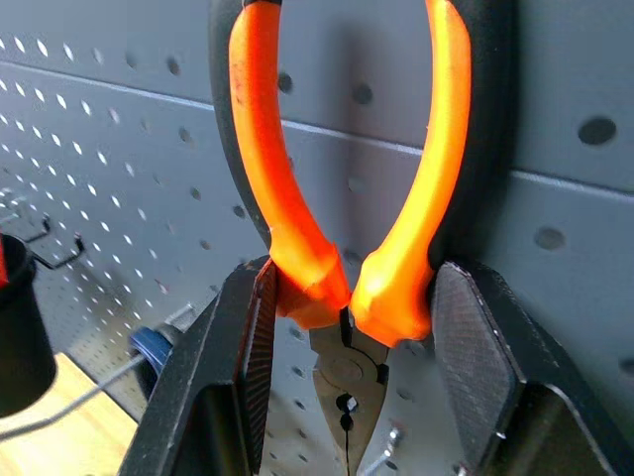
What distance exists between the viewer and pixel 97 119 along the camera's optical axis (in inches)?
6.31

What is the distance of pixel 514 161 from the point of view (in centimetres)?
7.6

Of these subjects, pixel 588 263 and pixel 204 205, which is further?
pixel 204 205

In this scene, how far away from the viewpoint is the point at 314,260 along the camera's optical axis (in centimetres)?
9.0

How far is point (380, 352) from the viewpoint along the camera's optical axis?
0.332 ft

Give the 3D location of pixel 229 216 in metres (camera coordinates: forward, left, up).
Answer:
(0.138, 0.029, 0.007)

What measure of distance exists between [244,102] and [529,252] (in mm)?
68

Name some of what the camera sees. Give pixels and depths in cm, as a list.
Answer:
- orange-and-black pliers [260,149]: 8.2 cm

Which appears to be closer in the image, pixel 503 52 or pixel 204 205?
pixel 503 52

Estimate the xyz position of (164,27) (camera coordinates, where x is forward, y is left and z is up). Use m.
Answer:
(0.114, 0.043, 0.061)

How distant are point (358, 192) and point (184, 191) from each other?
7.6 centimetres

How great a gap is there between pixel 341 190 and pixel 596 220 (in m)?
0.06

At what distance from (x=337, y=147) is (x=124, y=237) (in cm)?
14.5

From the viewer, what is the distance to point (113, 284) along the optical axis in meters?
0.24

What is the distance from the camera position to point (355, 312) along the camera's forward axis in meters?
0.09

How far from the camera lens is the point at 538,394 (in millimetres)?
58

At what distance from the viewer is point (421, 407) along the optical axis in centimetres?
12.5

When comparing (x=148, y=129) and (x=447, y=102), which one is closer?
(x=447, y=102)
